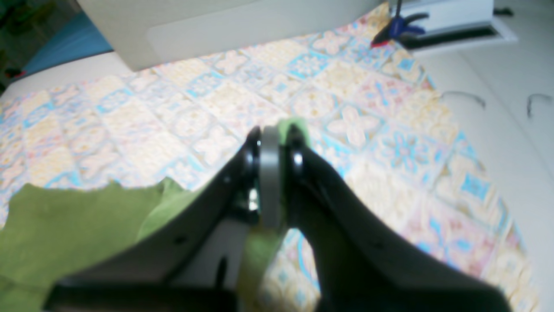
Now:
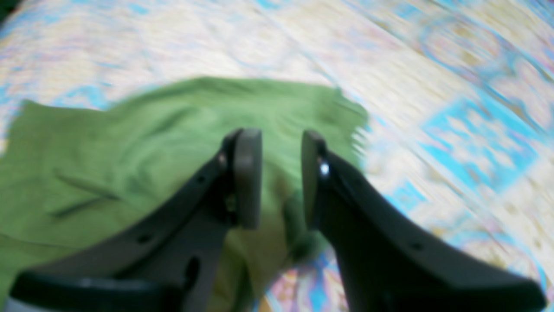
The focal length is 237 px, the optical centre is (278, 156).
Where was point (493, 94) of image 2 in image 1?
[327, 131]
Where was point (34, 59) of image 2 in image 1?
[22, 158]
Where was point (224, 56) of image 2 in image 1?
[169, 134]
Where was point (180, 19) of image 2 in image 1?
[137, 113]
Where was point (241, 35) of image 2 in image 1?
[180, 118]
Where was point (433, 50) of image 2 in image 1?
[296, 110]
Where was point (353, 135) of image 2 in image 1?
hidden
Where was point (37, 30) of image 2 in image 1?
[22, 136]
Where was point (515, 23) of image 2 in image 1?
[341, 86]
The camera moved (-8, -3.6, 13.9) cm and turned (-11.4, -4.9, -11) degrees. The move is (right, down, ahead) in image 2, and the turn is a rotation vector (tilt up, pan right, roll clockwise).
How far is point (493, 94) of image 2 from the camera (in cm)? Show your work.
Same point in image 1: (327, 131)
Lens distortion: small
Without the rotation = (327, 131) rotated by (11.4, 4.9, 11) degrees = (360, 93)
Disparity in x = 360 - 493 = -133 px
Pixels from centre = 360 - 278 = 82 px
Depth = (focal length * move right - pixels from centre * move ahead) / disparity = (237 * (-8) - 82 * 13.9) / (-133) = (-1896 - 1139.8) / (-133) = -3035.8 / (-133) = 22.8 cm
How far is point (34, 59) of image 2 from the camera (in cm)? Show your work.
Same point in image 1: (22, 158)
Lens distortion: small
Without the rotation = (22, 158) rotated by (11.4, 4.9, 11) degrees = (62, 67)
Disparity in x = 62 - 34 = 28 px
Pixels from centre = 62 - 278 = -216 px
Depth = (focal length * move right - pixels from centre * move ahead) / disparity = (237 * (-8) - (-216) * 13.9) / 28 = (-1896 - (-3002.4)) / 28 = 1106.4 / 28 = 39.5 cm
